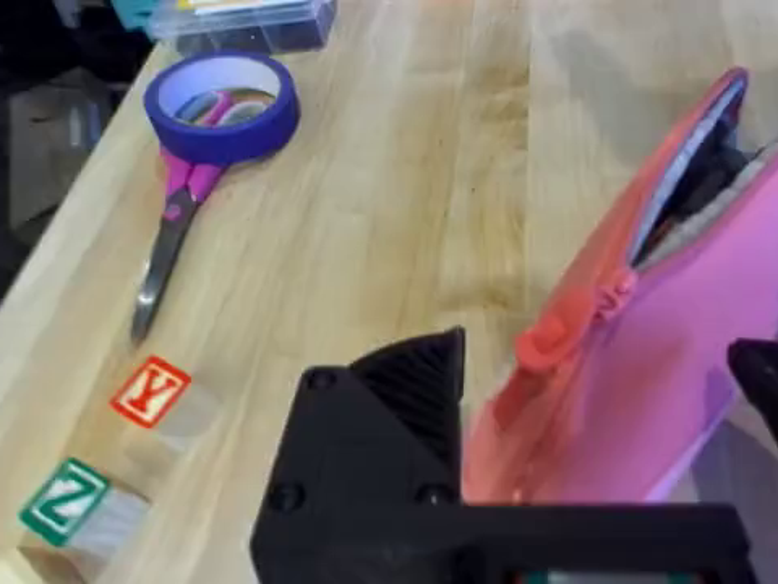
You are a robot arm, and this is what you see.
<question>How wide should I open the fingers to get around the blue tape roll at 227,145? Roughly is fine. Tell me briefly.</question>
<answer>The physical width of the blue tape roll at 227,145 comes out to 0.09 m.</answer>
<question>What distance separates the blue tape roll at 227,145 from the camera? Roughly is fine. Tell me briefly.</question>
<answer>The blue tape roll at 227,145 appears at a camera distance of 0.38 m.</answer>
